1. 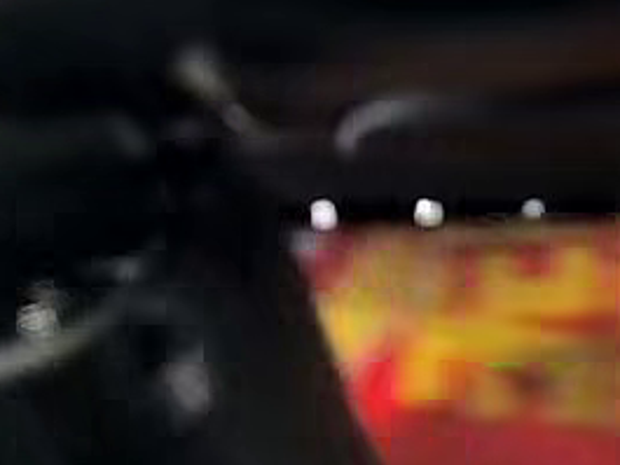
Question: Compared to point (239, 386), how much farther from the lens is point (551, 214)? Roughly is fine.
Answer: 41 mm

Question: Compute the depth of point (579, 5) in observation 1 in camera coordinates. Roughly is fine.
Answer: 49 mm

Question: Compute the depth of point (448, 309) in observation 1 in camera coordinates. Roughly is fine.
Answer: 105 mm

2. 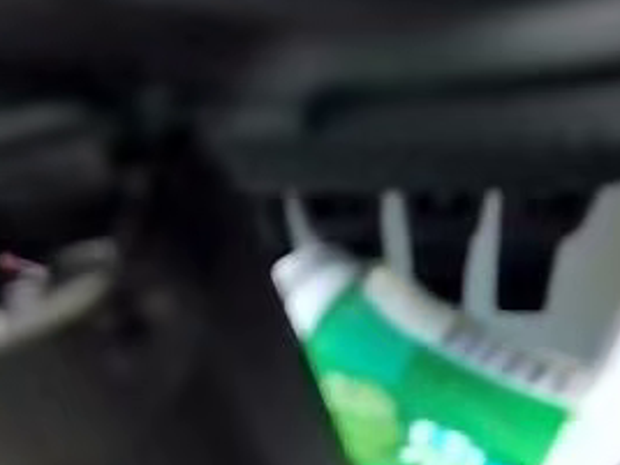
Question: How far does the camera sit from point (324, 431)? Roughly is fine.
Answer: 64 mm

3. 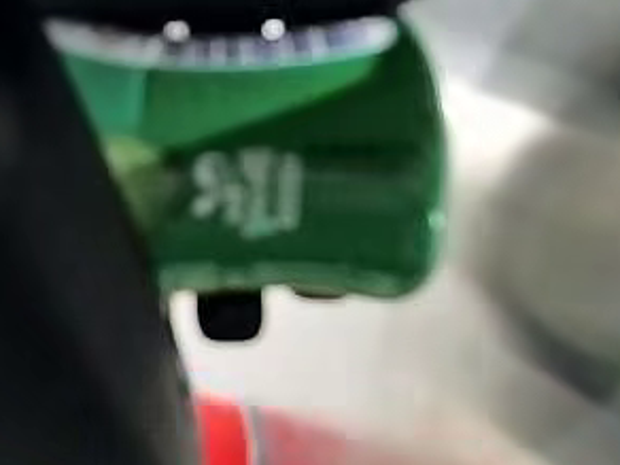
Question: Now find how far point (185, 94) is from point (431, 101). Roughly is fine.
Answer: 35 mm

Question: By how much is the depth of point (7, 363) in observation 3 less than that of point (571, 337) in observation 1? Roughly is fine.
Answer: 37 mm

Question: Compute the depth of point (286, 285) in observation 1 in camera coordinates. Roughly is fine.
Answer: 70 mm

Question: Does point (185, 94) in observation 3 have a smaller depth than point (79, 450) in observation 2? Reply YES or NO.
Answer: NO

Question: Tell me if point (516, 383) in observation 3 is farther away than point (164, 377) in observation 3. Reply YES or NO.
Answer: YES

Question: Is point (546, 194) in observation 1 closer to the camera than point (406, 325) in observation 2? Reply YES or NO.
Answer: YES

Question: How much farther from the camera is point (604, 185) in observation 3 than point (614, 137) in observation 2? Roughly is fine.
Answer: 91 mm

